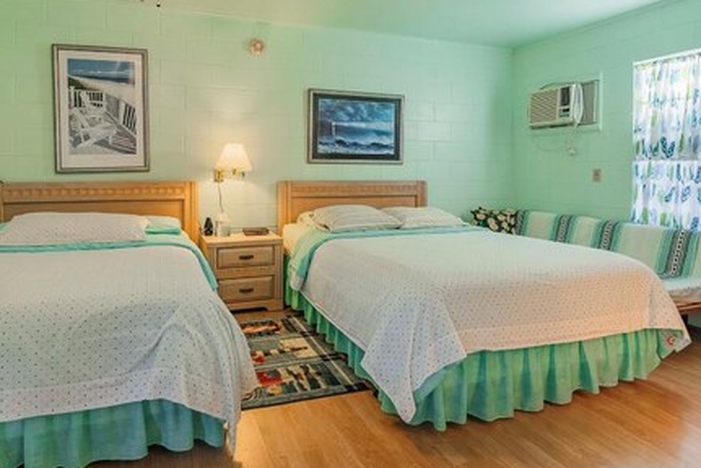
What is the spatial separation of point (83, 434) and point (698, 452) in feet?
8.01

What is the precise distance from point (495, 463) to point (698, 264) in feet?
7.40

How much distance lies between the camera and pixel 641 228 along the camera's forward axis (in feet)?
12.0

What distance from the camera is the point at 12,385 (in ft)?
5.65

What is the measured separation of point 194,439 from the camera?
2075mm

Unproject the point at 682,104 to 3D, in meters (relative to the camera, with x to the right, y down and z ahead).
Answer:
(2.36, -0.93, 3.50)

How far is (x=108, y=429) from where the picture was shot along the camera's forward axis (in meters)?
1.91

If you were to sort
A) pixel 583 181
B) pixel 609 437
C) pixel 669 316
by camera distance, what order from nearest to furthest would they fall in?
pixel 609 437, pixel 669 316, pixel 583 181

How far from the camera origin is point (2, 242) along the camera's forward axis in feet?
9.08

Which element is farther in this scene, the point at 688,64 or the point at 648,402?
the point at 688,64

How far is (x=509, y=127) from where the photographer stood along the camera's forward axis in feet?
16.6

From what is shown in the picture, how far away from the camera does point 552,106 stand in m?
4.40

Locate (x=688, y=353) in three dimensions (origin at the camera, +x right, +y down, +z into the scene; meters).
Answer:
(2.11, 0.73, 3.21)

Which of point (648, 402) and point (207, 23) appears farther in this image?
point (207, 23)

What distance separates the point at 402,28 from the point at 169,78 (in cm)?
203

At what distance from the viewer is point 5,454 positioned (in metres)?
1.80

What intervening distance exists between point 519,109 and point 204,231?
3316 mm

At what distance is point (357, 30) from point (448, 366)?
3211 mm

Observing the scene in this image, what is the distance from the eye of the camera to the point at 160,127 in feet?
12.4

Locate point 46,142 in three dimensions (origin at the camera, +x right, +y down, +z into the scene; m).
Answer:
(-2.24, -0.68, 3.51)

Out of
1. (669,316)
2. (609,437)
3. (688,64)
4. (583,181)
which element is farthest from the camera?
(583,181)

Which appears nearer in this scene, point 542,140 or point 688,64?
point 688,64

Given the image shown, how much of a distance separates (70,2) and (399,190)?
3.04 meters
